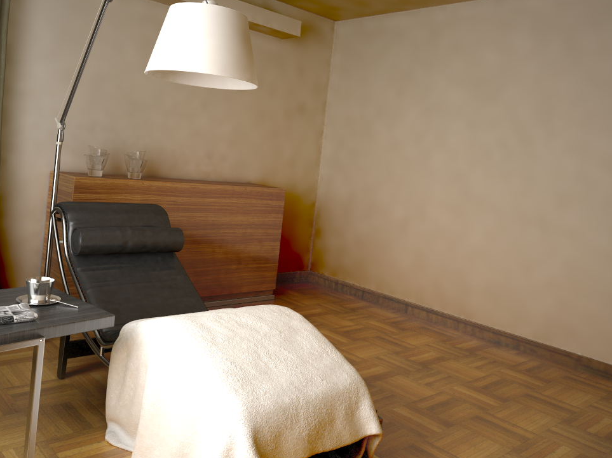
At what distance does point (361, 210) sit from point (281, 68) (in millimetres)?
1429

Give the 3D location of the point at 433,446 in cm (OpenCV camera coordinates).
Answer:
(53, 91, 245)

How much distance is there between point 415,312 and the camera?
14.9ft

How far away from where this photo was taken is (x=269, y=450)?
177 cm

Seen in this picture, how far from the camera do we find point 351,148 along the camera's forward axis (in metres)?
5.01

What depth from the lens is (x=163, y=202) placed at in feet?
12.3

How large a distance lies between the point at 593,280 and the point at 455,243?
99 cm

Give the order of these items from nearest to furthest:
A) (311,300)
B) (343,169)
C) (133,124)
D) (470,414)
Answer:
(470,414)
(133,124)
(311,300)
(343,169)

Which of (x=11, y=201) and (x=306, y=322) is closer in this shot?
(x=306, y=322)

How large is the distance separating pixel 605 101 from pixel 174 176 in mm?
3017

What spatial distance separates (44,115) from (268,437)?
2730 mm

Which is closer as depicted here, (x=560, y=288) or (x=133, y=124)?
(x=560, y=288)

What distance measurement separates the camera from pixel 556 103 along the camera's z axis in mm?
3684

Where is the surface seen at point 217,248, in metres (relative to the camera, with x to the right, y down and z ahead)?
(-0.64, 0.14, 4.11)

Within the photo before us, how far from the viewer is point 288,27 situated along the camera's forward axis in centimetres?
448

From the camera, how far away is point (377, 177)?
480 cm

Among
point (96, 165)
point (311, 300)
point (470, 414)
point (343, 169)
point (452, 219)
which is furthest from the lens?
point (343, 169)

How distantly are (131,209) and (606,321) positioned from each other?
2.90m

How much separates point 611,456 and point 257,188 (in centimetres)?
274

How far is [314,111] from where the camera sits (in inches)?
202

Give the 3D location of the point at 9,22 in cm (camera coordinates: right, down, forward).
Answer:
(-181, -126, 331)

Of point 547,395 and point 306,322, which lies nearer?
point 306,322

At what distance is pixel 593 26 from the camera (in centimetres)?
350
